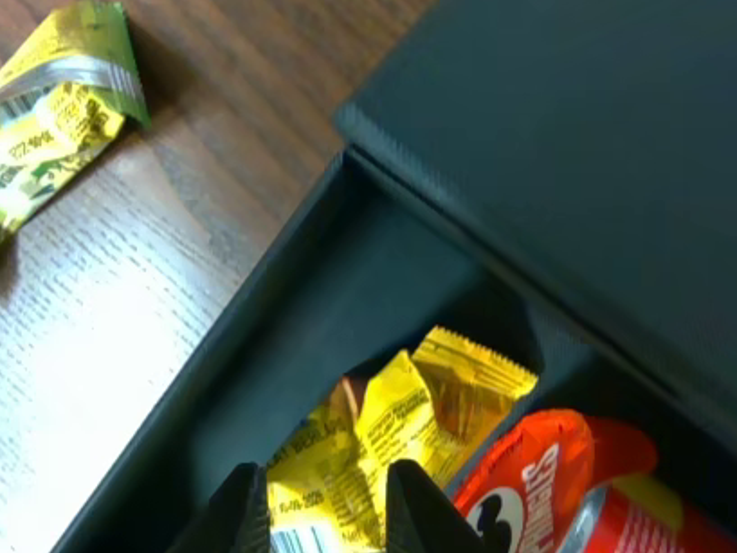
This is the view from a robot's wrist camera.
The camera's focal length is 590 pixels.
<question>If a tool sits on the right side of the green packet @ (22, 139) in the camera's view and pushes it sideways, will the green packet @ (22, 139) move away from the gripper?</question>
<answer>Yes</answer>
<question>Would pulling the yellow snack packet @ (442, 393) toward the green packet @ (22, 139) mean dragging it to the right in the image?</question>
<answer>No</answer>
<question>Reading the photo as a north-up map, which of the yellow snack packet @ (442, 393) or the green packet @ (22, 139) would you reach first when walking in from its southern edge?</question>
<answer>The yellow snack packet</answer>
